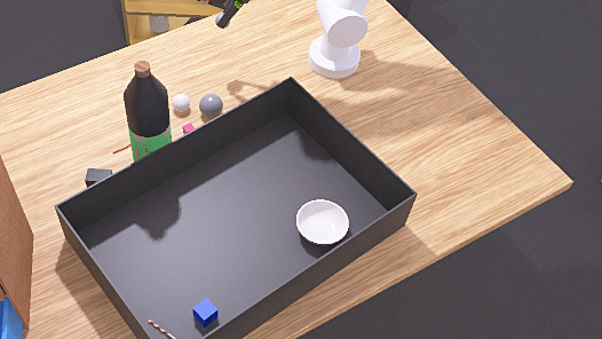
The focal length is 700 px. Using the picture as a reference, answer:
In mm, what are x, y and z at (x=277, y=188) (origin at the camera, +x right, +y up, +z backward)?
(-52, -42, -1542)

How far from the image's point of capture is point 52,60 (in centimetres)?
278.2

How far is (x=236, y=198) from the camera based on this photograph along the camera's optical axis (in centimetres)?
151.5

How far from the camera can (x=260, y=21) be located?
187.0cm

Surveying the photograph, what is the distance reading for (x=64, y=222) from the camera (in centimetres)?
131.8

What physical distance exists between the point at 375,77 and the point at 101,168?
2.352 feet

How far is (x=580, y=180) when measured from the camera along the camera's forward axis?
266.1cm

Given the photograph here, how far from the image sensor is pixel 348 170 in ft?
5.189

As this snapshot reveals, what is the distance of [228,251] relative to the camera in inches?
56.41

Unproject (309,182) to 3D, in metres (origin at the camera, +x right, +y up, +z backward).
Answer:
(0.018, -0.030, -1.560)

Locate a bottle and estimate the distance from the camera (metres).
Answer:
(147, 111), 1.340 metres

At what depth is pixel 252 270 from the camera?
141.1 cm

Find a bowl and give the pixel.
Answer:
(322, 222)
